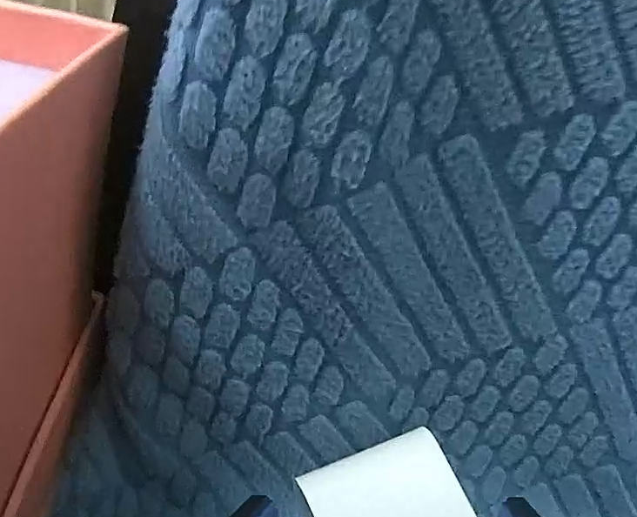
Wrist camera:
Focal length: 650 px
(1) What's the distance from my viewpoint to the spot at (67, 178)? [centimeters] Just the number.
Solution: 13.0
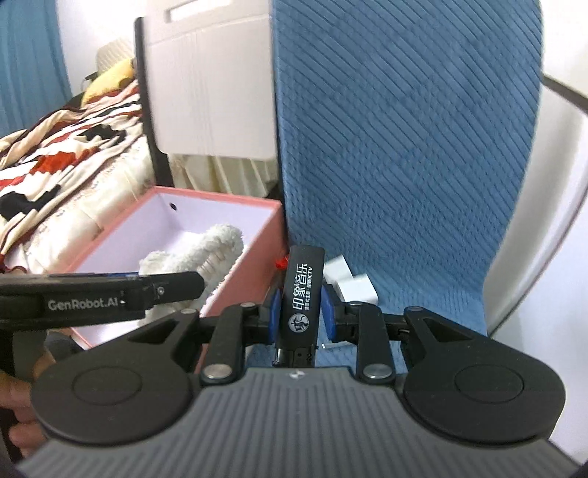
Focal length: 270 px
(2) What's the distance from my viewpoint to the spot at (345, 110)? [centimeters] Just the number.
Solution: 31.9
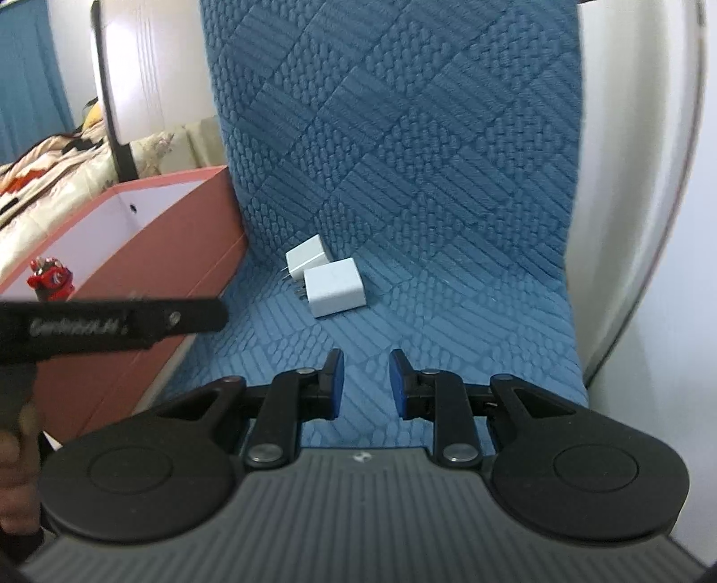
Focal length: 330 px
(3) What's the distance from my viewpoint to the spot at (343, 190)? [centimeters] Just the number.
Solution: 32.4
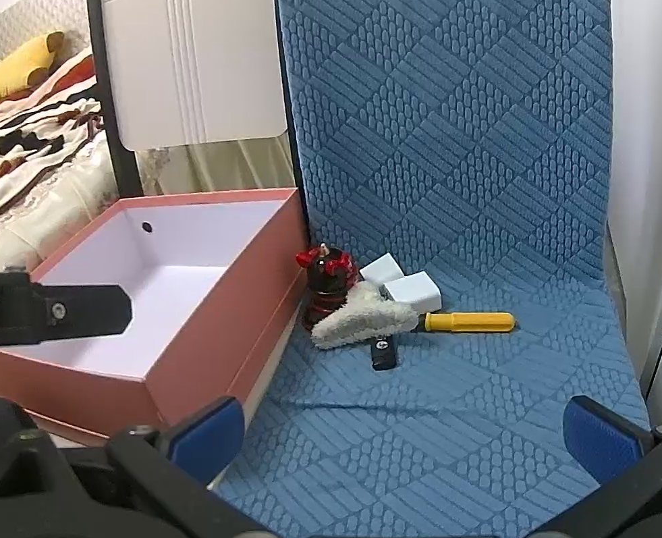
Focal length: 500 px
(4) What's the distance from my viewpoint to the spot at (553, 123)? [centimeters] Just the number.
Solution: 47.8
